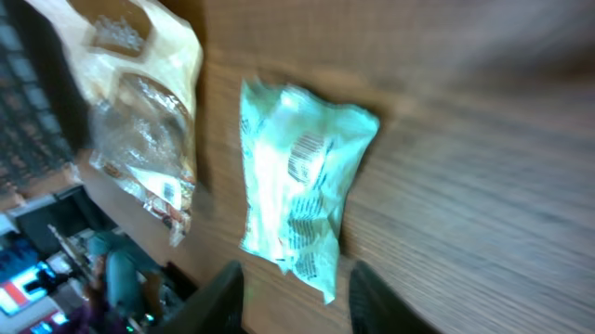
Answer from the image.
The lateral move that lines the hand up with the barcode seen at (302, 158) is 0.3 centimetres to the right.
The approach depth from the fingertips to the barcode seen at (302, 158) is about 6.0 centimetres.
